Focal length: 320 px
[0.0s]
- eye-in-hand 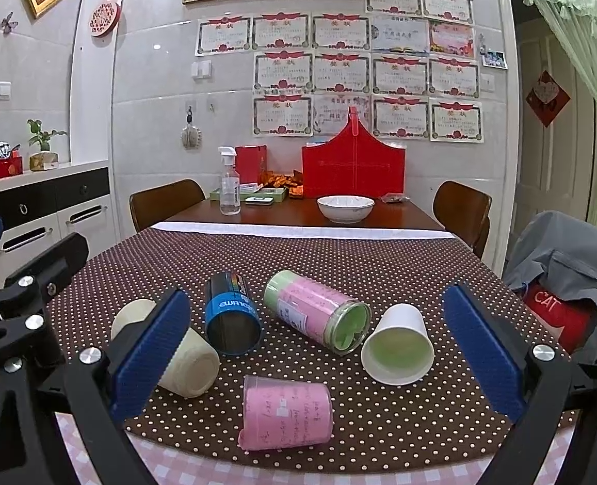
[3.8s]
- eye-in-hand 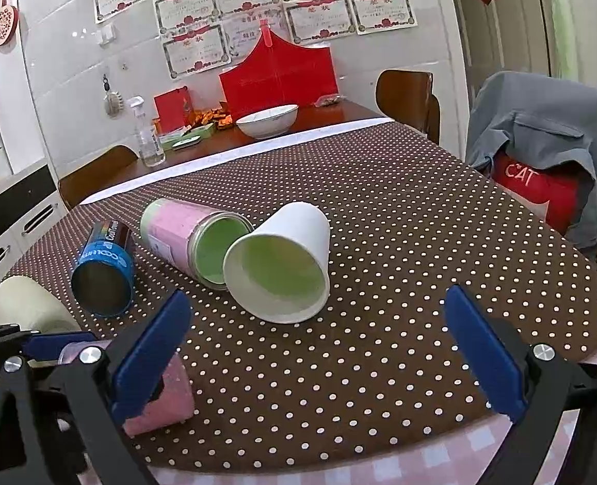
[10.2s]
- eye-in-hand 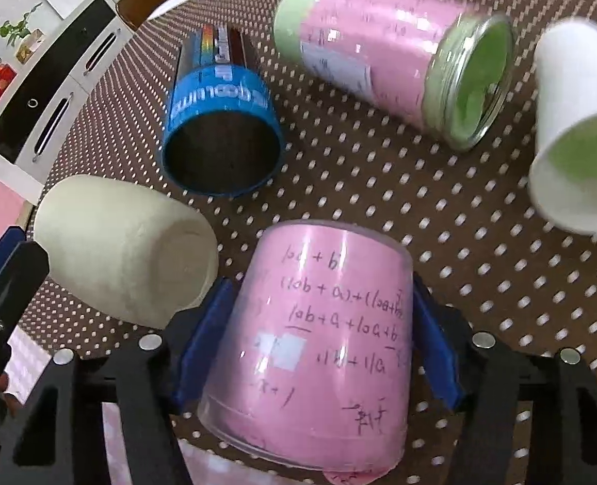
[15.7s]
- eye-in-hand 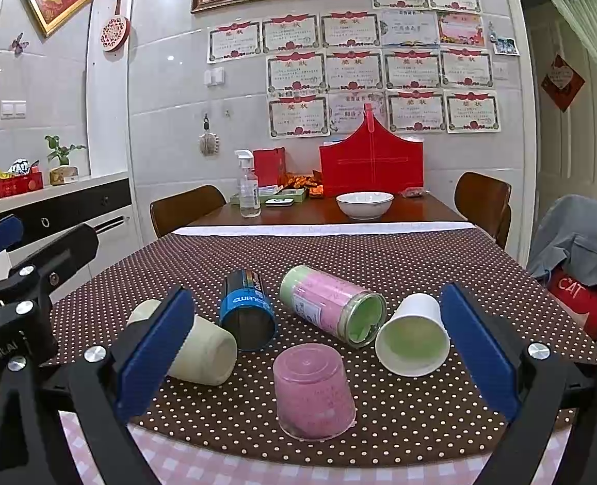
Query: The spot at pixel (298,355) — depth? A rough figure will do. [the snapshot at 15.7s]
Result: 25 centimeters
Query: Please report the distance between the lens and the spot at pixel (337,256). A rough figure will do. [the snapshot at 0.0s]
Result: 65 centimeters
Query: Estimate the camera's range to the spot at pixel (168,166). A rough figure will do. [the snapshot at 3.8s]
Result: 79 centimeters
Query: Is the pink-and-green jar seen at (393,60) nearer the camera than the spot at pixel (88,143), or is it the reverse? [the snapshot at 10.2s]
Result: the pink-and-green jar seen at (393,60)
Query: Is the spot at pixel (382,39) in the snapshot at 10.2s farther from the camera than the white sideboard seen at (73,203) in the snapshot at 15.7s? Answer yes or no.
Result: no
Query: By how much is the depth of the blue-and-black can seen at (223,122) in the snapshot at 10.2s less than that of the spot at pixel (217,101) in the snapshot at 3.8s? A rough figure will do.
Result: 108 centimeters
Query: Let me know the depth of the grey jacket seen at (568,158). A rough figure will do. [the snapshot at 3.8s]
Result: 34 centimeters
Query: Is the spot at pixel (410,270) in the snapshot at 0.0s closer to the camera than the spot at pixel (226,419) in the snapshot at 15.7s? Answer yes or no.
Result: no
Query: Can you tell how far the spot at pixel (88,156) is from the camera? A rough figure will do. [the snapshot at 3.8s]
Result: 129 centimeters
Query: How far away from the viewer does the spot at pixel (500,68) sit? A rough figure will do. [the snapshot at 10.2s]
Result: 12 centimeters
